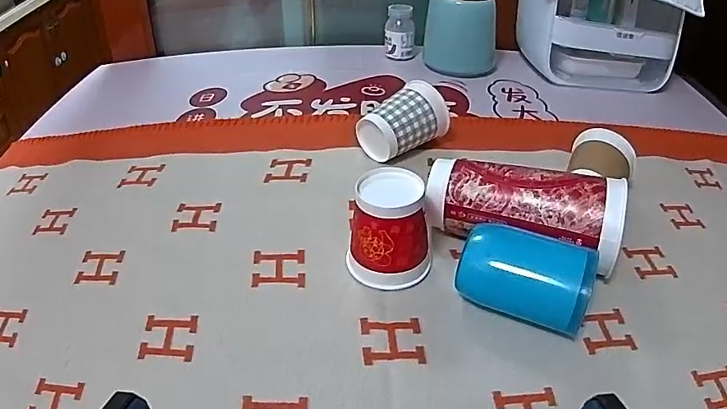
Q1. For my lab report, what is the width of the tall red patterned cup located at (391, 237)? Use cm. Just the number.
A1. 5.9

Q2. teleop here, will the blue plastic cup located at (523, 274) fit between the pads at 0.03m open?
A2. No.

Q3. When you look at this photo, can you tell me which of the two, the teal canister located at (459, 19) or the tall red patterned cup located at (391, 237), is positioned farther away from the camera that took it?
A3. teal canister

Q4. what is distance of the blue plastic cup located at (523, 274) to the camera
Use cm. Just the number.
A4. 35.2

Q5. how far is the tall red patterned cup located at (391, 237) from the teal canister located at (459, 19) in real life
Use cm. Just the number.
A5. 45.5

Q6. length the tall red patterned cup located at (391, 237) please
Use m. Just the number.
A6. 0.097

